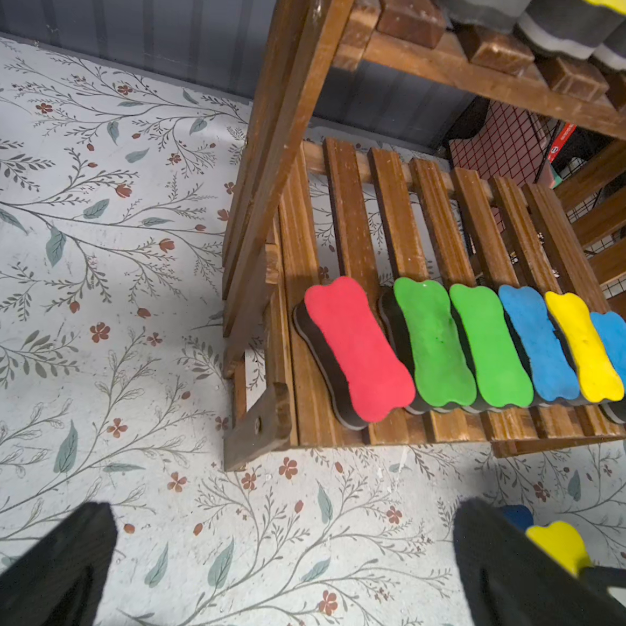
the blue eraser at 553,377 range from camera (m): 0.211
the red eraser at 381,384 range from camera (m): 0.173
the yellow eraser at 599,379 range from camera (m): 0.221
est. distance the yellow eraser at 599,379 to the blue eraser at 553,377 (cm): 3.8
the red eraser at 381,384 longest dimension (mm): 66
